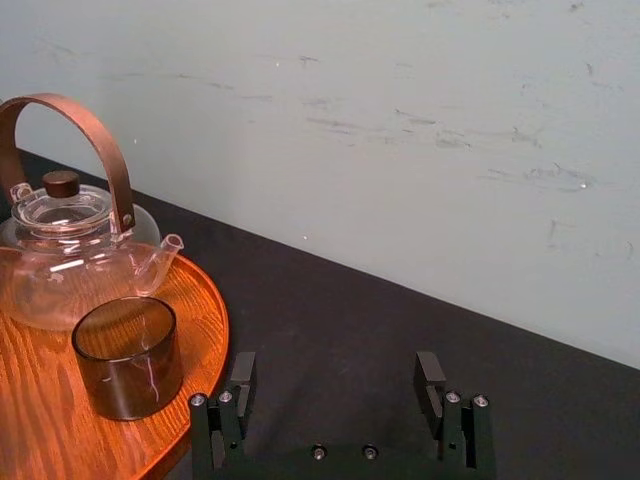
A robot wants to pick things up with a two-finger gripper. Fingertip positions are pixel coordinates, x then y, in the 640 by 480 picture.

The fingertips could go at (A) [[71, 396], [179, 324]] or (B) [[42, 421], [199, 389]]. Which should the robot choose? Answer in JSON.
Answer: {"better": "A", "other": "slips"}

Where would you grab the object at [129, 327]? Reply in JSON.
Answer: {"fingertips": [[60, 374], [193, 339]]}

